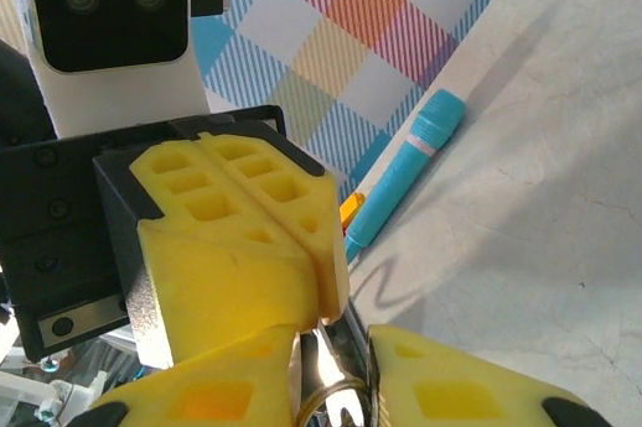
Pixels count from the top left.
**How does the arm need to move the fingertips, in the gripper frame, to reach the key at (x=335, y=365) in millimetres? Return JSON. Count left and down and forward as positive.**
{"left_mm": -1, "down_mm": 5, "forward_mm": 1}

